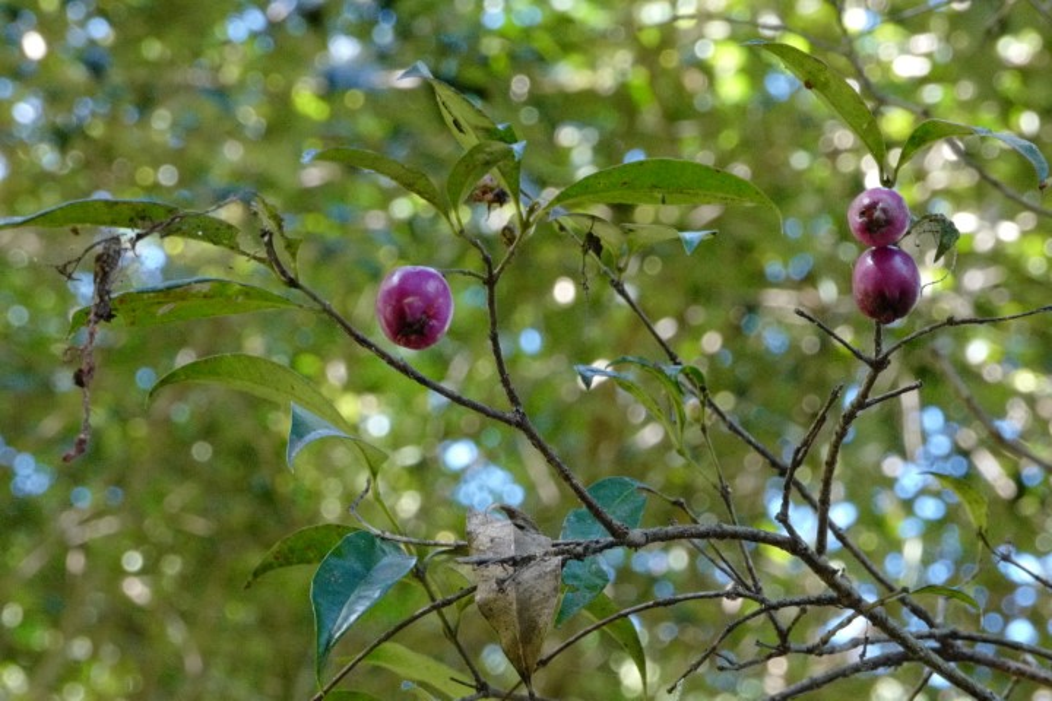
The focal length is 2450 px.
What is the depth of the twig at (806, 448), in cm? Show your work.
Edges: (839, 385), (823, 531)
Physical span ≈ 5.3 cm
Span in the image = √((839 − 823)² + (531 − 385)²) = 147 px
Distance from the camera = focal length × physical span / span in the image = 2450 × 5.3 / 147 = 88.3 cm
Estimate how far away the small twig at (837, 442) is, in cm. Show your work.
Edges: (827, 328), (819, 556)
Physical span ≈ 8.3 cm
Span in the image = √((827 − 819)² + (556 − 328)²) = 228 px
Distance from the camera = focal length × physical span / span in the image = 2450 × 8.3 / 228 = 89.2 cm
